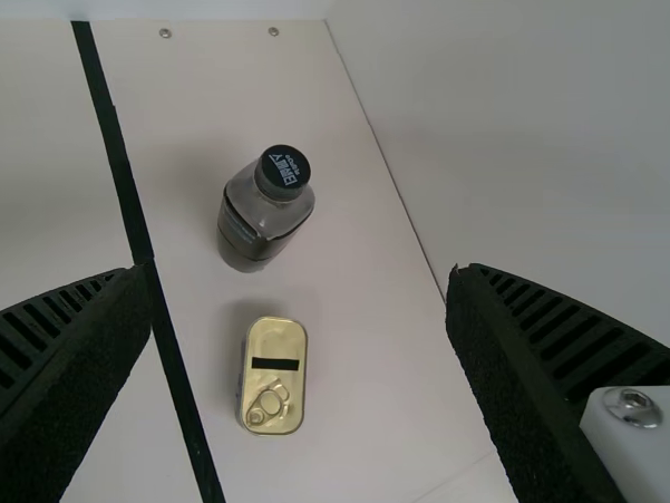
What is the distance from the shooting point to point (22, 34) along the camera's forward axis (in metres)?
0.456

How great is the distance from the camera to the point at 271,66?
22.05 inches

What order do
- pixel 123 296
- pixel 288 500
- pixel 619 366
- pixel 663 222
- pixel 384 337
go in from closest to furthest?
pixel 619 366 < pixel 123 296 < pixel 663 222 < pixel 288 500 < pixel 384 337

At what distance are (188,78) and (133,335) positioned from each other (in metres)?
0.477

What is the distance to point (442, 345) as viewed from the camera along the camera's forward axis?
51.2 cm

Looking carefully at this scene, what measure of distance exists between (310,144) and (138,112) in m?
0.198

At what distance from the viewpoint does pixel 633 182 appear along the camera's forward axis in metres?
0.322

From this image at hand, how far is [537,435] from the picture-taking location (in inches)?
2.67

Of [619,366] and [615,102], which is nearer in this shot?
[619,366]

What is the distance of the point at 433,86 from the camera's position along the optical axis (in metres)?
0.473

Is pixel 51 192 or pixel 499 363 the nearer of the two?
pixel 499 363

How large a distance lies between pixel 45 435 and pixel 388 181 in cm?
52.3

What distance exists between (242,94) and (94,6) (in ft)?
0.598

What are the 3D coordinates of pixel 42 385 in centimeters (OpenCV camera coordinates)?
(-4.8, 2.2, 7.1)

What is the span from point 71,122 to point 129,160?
0.226ft

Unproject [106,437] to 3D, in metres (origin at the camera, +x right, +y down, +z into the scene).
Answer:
(-0.193, 0.157, 0.364)

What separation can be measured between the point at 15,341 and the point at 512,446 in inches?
3.62

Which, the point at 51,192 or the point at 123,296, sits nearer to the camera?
the point at 123,296

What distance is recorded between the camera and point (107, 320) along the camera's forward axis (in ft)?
0.303

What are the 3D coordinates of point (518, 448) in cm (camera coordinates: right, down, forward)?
(3.2, 3.4, 7.5)

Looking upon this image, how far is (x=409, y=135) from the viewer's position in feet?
1.723

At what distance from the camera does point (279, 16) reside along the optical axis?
58.7cm

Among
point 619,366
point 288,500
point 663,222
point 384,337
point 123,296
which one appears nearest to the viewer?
point 619,366
